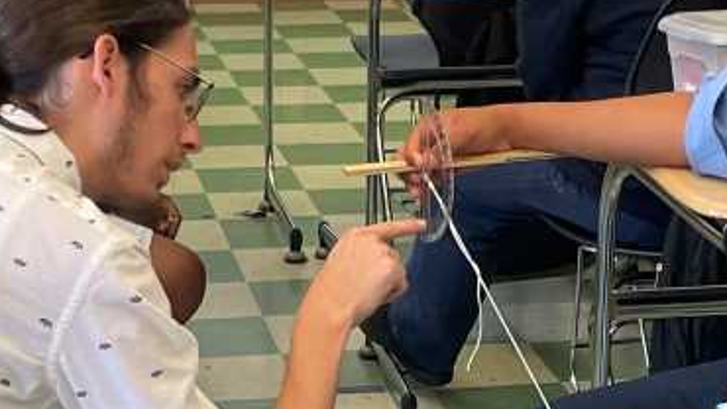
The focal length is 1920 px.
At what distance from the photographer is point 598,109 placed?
2.27m

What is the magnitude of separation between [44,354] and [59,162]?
0.17 metres

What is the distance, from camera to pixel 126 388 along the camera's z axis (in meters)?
1.42

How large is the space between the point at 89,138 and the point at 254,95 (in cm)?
411

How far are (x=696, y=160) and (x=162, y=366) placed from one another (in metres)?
0.94

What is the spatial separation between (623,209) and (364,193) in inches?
64.4

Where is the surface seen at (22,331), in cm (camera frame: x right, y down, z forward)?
(-25, 9, 142)

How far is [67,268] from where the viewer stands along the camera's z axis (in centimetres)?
141

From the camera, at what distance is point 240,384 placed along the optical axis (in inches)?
138

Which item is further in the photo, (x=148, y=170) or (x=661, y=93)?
(x=661, y=93)

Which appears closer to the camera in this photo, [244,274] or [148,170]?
[148,170]

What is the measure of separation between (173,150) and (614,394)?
679 millimetres

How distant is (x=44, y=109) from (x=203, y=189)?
3.15 meters

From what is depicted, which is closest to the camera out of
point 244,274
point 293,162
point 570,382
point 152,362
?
point 152,362

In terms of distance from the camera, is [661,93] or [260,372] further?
[260,372]

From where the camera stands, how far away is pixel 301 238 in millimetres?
4230

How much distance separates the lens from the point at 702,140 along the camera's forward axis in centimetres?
219

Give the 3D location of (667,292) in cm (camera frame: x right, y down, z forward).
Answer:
(39, 11, 248)

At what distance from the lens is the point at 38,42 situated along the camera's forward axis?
156cm

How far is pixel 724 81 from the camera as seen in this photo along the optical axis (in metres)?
2.17

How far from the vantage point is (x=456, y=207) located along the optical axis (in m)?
3.30

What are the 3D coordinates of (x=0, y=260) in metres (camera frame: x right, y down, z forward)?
(-0.27, 0.04, 1.41)

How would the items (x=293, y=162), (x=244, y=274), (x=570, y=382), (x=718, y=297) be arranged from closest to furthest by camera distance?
(x=718, y=297)
(x=570, y=382)
(x=244, y=274)
(x=293, y=162)
